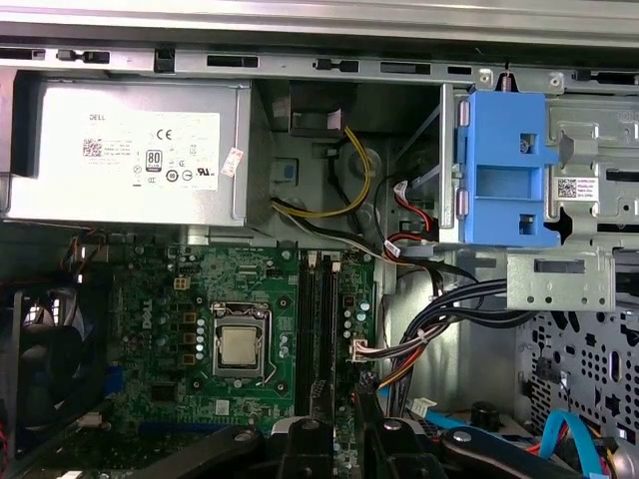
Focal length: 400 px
the camera and the point at (93, 423) less than 6.3 inches apart? Answer yes or no.
no
Range to the processor at (241, 345) in inches? Round it.
approx. 14 inches
The point at (161, 161) or the point at (457, 379): which one is farther away from the camera?
the point at (457, 379)
